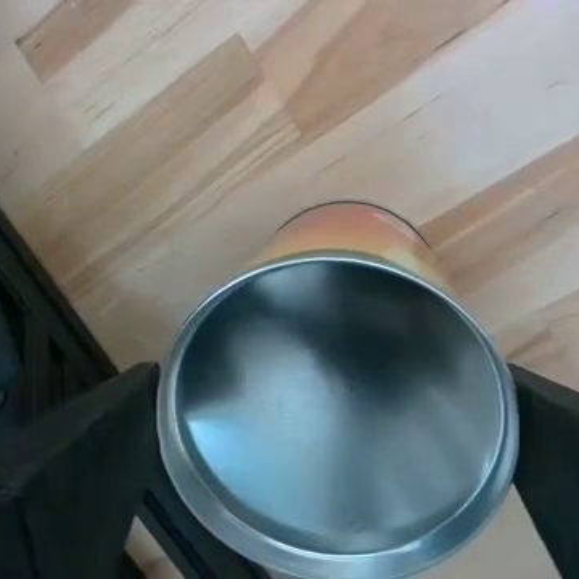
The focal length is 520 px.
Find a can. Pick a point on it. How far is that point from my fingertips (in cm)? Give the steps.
Where the fingertips would meet: at (327, 386), depth ~ 11.0 cm
Can: at (336, 409), depth ~ 10.2 cm
Forward = object depth - fingertip depth = 10.2 - 11.0 = -0.8 cm
Right of the fingertips ~ 0.1 cm
Down from the fingertips ~ 0.3 cm
Straight-line distance = sqrt(forward**2 + right**2 + down**2) = sqrt((-0.8)**2 + 0.1**2 + 0.3**2) = 0.9 cm
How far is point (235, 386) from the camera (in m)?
0.103
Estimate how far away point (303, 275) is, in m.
0.096
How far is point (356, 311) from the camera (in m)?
0.097
